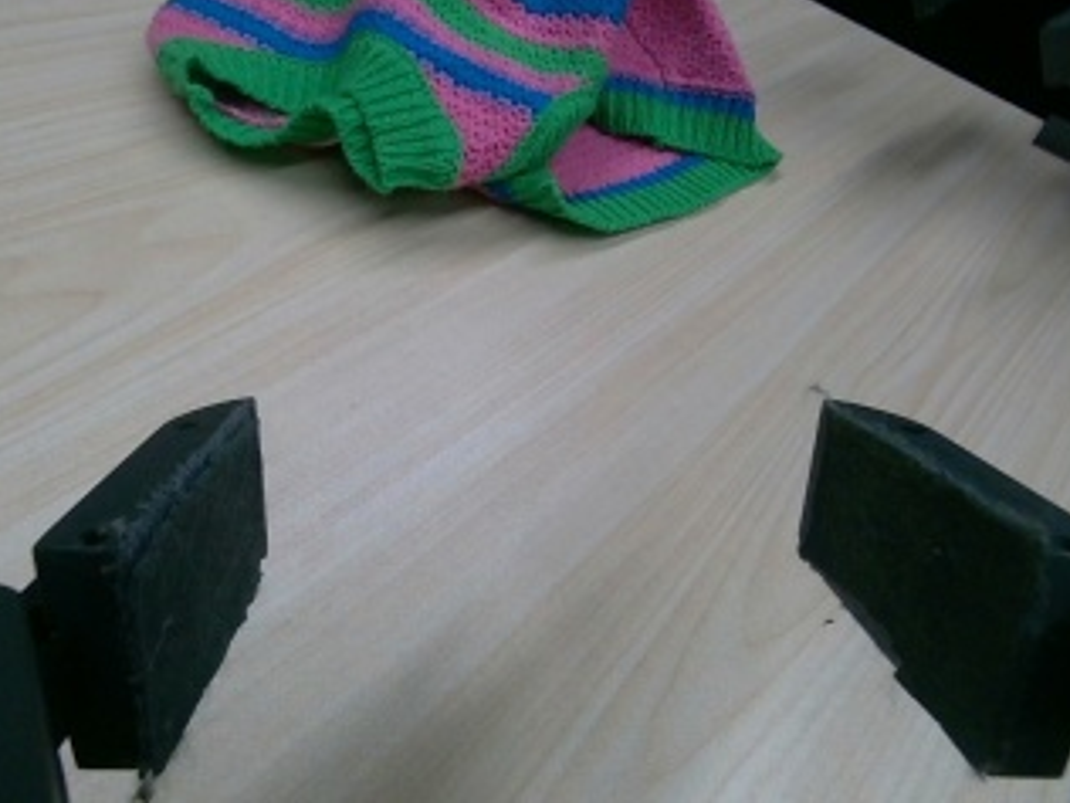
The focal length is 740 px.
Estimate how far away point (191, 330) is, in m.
0.186
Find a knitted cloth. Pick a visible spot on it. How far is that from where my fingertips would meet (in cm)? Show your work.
Where the fingertips would meet: pixel (533, 445), depth ≈ 11.4 cm
Knitted cloth: pixel (557, 99), depth ≈ 22.7 cm
Forward = object depth − fingertip depth = 22.7 − 11.4 = 11.3 cm
Right of the fingertips ≈ 1.7 cm
Down from the fingertips ≈ -9.9 cm
Distance = √(forward² + right² + down²) = √(11.3² + 1.7² + (-9.9)²) = 15.1 cm
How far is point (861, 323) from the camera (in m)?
0.246
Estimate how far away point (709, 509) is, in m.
0.184
